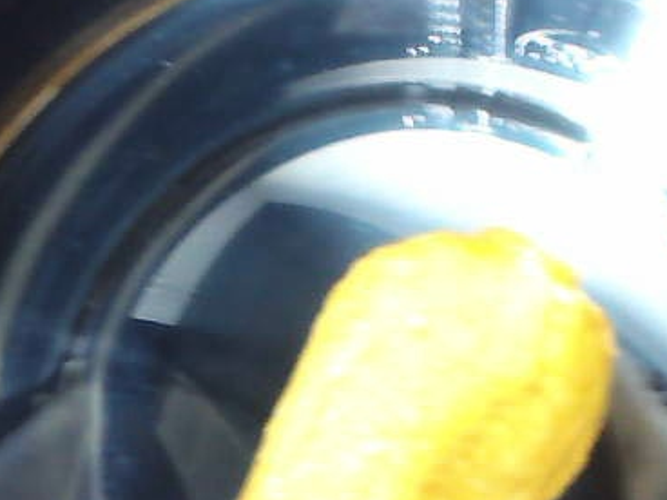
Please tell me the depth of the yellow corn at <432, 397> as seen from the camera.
approx. 10.7 cm
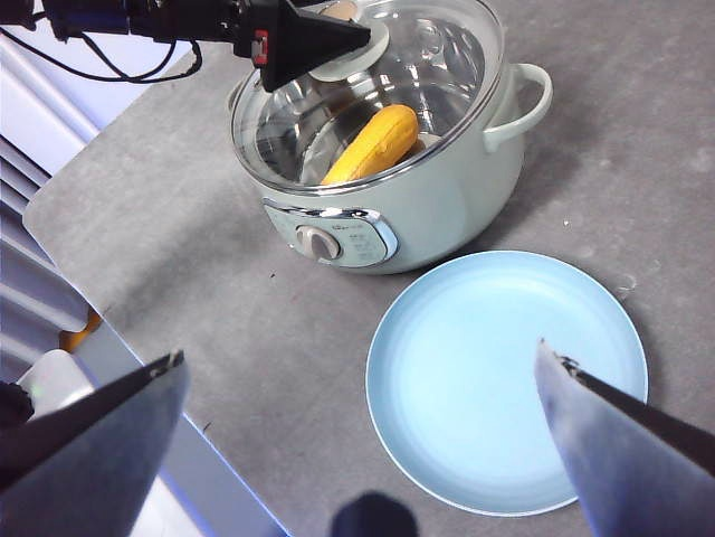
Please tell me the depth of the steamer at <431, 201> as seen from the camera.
approx. 37.9 cm
